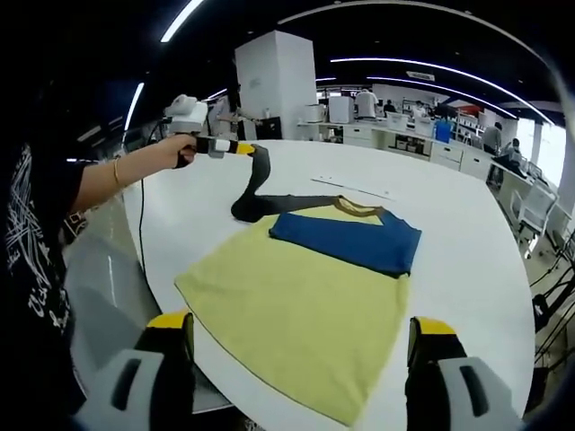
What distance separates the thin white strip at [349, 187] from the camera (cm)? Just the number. 55.3
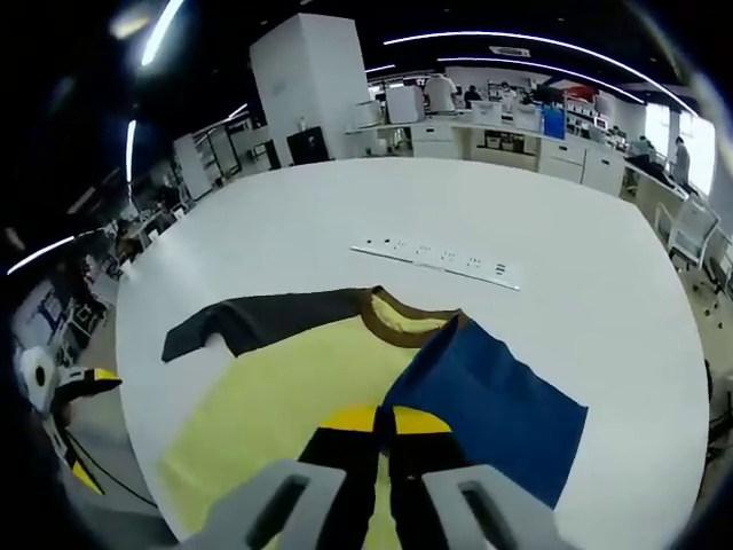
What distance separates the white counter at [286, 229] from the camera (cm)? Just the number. 54.7
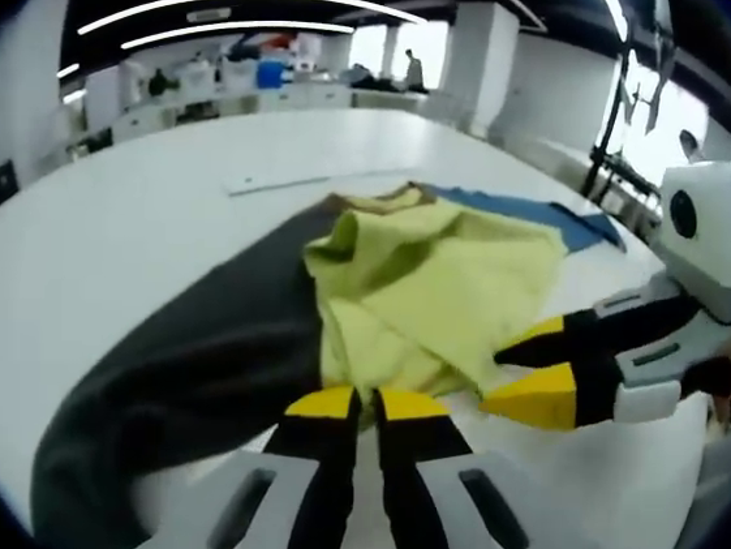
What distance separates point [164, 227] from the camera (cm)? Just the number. 21.7
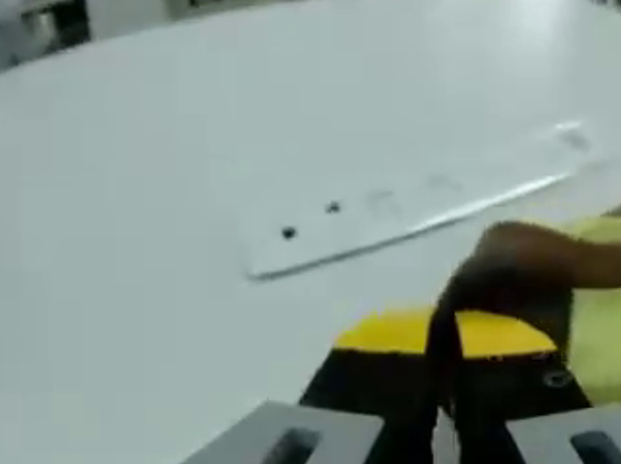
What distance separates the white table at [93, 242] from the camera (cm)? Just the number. 26.0
